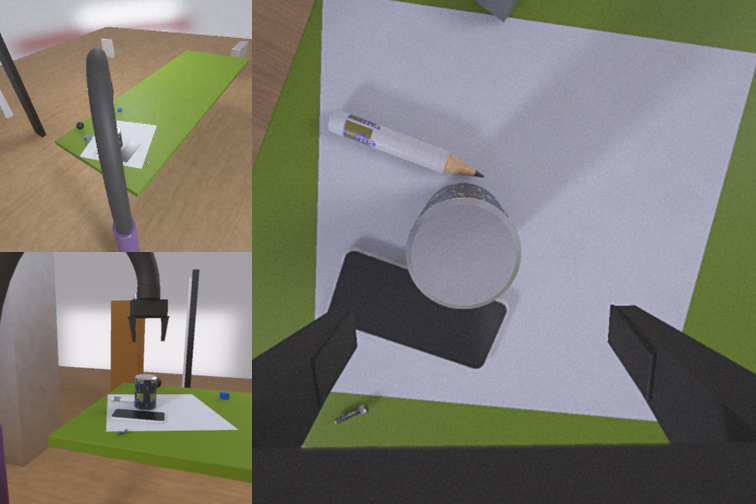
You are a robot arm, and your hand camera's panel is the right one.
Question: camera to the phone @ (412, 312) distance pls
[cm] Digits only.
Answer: 36.2

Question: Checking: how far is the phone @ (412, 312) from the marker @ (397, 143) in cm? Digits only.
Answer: 15.1

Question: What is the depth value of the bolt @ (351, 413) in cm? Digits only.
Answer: 38.4

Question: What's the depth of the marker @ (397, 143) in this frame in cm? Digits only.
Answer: 31.4

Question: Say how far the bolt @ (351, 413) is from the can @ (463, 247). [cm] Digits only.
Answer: 24.7

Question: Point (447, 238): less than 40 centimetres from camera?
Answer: yes

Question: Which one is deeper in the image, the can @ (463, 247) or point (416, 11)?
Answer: point (416, 11)

